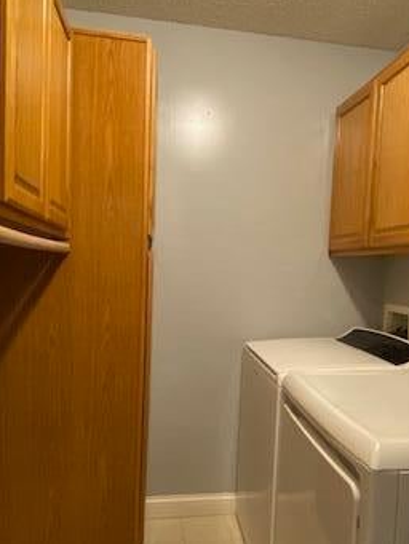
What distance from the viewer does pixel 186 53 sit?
82.9 inches

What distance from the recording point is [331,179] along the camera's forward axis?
86.1 inches

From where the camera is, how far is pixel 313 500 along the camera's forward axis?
1.00 meters

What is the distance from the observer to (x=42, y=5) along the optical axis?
1.18 meters

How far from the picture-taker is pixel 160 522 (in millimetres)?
2026

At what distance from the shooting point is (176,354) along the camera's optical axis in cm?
211

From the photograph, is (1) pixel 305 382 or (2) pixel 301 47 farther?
(2) pixel 301 47

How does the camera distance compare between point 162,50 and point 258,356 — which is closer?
point 258,356

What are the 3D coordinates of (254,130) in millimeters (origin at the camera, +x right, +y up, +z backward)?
(265, 713, -2151)

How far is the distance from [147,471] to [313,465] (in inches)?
51.8

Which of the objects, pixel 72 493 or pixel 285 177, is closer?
pixel 72 493

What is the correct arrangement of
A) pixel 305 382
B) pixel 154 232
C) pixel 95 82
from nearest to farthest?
pixel 305 382
pixel 95 82
pixel 154 232

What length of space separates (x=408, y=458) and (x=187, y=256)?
1.51 meters

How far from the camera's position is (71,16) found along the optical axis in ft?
6.68

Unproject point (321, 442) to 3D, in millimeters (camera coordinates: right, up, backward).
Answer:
(298, -435, -1000)

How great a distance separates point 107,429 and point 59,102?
1187 millimetres

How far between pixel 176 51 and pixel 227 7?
1.02ft

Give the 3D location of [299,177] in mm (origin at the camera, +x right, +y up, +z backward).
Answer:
(505, 483, -2177)

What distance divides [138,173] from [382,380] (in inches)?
44.5

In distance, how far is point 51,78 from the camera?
4.24 feet

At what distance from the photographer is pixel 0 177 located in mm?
892

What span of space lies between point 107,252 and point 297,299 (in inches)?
41.8

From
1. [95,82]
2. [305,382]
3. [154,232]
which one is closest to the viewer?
[305,382]
